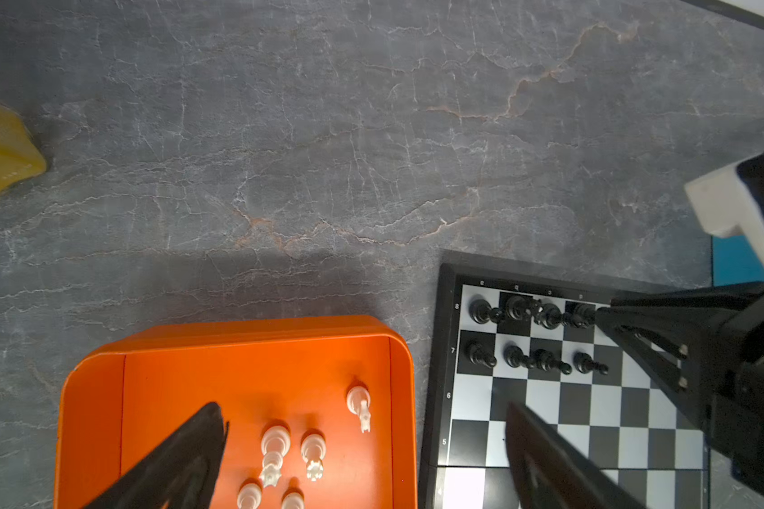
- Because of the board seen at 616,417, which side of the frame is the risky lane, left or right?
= right
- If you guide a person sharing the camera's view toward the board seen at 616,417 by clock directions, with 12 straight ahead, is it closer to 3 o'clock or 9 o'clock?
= 3 o'clock
